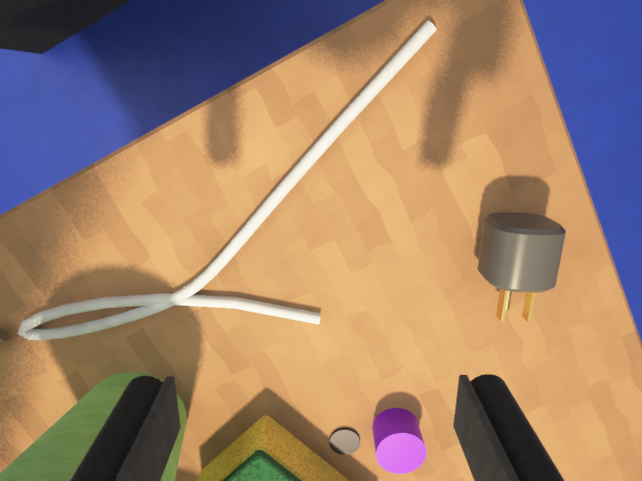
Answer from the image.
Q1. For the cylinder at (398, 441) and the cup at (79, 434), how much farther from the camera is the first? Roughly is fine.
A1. 47 millimeters

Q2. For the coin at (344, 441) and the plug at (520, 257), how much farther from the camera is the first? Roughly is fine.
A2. 68 millimeters

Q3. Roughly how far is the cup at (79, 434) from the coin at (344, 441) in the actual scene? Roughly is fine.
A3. 141 millimeters

